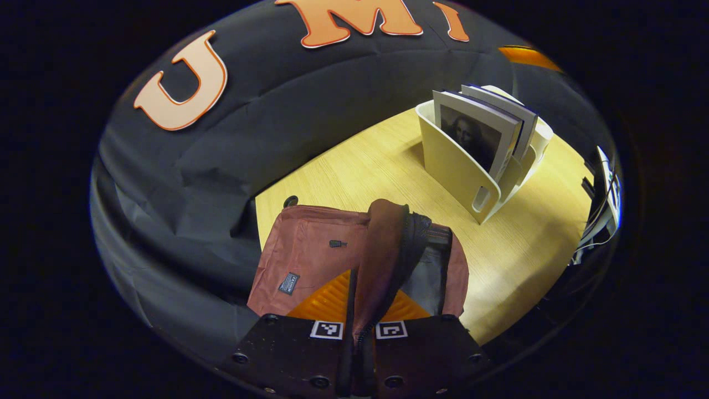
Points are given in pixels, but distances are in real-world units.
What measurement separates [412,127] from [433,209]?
1.207 ft

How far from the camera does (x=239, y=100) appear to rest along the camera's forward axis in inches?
12.11

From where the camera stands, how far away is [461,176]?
303 mm

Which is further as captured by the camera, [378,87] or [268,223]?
[268,223]

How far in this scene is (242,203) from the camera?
1.933ft

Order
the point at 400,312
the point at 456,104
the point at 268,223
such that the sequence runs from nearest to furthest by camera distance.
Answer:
the point at 400,312
the point at 456,104
the point at 268,223

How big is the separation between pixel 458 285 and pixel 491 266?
12.0 centimetres

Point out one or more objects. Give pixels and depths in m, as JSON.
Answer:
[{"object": "maroon schoolbag", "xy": [310, 255], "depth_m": 0.330}, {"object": "white bookshelf", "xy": [457, 172], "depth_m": 0.310}, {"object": "light wooden table", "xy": [354, 166], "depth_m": 0.544}]

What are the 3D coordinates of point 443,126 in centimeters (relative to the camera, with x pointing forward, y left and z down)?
(29.1, -18.0, -17.8)

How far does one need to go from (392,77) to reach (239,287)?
986 millimetres

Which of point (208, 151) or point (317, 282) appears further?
point (208, 151)

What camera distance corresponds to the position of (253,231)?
0.577m

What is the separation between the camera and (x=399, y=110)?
573mm

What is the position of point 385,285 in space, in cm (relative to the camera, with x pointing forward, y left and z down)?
(10.0, -2.0, 5.8)

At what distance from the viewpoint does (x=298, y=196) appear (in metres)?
0.557

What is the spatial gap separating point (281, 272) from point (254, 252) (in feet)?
1.034

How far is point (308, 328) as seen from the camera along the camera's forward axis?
6.1 cm

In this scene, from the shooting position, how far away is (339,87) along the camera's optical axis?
39.5 centimetres
